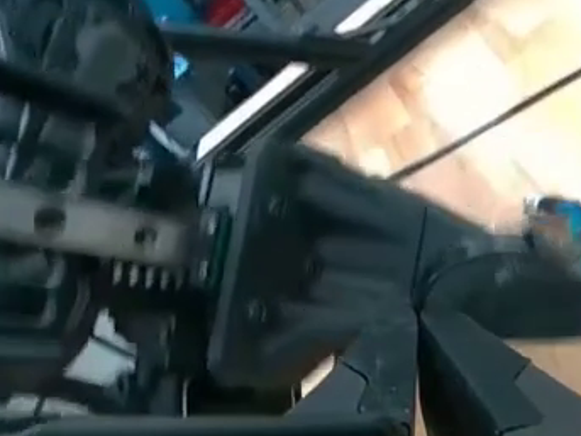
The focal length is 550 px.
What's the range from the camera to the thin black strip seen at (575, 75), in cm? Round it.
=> 27
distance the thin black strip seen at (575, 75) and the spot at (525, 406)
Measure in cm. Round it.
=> 26
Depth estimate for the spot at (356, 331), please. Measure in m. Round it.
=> 0.13
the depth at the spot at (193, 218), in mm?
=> 138
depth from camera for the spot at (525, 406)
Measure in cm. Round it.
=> 6
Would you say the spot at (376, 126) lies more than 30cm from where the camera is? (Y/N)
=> Y
